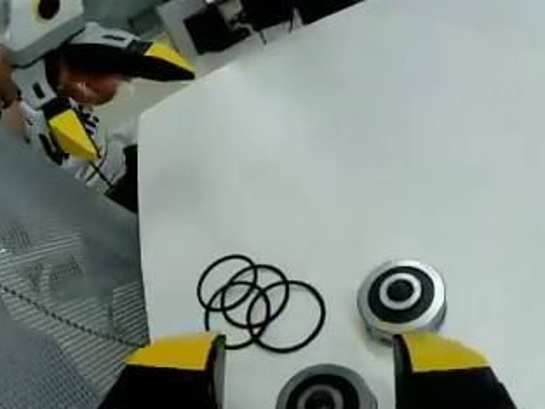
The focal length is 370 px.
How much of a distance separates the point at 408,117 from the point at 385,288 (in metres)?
0.17

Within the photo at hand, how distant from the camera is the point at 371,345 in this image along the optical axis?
0.546ft

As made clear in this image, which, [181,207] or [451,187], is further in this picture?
[181,207]

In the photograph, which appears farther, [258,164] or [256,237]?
[258,164]

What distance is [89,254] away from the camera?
280 mm

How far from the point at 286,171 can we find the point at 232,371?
0.542 feet

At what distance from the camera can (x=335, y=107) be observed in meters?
0.34

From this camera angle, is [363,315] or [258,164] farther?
[258,164]

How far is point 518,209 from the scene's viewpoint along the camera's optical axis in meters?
0.18

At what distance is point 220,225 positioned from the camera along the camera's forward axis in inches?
11.06

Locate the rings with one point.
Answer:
[262, 303]

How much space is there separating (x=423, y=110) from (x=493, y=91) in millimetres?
67

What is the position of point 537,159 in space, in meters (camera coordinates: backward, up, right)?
(-0.195, 0.025, 0.173)

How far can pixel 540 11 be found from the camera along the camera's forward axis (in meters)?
0.33

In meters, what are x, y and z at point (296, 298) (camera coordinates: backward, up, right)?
(-0.205, -0.054, 0.013)

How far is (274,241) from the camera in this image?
246mm

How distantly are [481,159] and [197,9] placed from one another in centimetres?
392.6

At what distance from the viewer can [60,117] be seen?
0.763 feet
